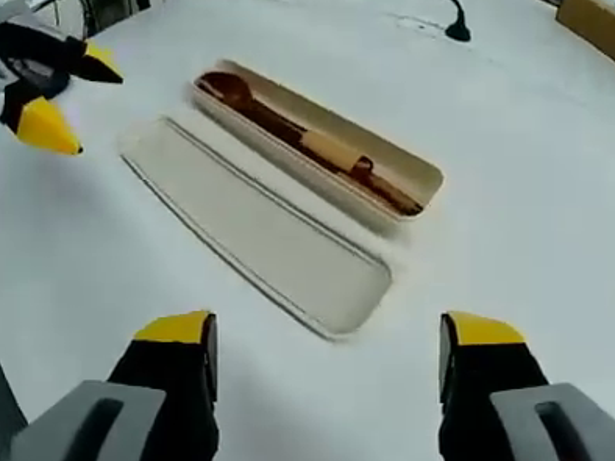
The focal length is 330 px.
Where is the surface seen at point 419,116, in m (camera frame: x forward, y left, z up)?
(0.271, -0.100, 0.100)

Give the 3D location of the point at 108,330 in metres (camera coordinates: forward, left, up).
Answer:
(0.169, 0.120, -0.066)

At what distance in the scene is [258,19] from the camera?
1.327ft

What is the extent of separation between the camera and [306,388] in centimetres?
15.6

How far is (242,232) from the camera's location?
207mm

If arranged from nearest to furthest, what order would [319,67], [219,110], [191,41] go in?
[219,110]
[319,67]
[191,41]

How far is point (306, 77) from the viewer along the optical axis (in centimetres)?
30.7

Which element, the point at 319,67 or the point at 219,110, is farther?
the point at 319,67

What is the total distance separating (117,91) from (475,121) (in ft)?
1.259

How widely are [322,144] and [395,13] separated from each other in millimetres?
358

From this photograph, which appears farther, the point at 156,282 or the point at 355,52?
the point at 355,52

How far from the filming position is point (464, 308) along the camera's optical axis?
175mm

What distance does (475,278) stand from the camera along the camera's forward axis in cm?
18.5

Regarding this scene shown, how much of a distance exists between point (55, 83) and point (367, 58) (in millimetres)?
409

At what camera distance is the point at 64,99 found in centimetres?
31.2

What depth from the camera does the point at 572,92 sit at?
307 mm

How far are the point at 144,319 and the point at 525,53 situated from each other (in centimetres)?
55.2

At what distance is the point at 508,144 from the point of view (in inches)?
9.85

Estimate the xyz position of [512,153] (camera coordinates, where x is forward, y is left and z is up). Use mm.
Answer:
(243, -179, 60)

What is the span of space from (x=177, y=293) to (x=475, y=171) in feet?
0.751

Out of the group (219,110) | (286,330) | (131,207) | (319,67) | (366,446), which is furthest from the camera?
(319,67)

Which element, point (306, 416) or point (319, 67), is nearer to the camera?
point (306, 416)

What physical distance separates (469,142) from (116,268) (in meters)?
0.288
